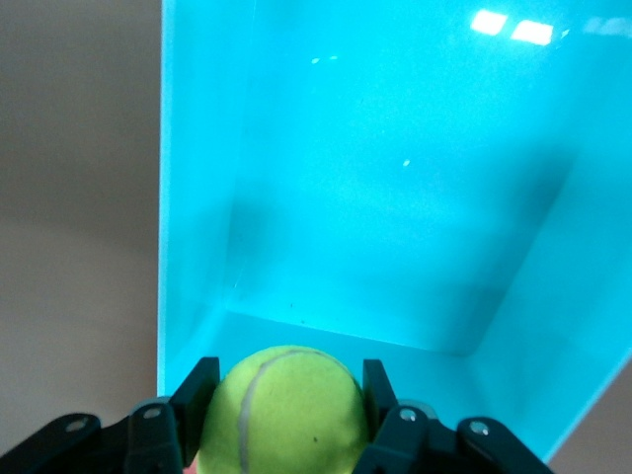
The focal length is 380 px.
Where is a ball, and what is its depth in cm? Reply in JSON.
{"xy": [286, 409], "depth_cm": 12.7}
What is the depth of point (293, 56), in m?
0.235
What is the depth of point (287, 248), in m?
0.294
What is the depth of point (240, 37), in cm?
21.0
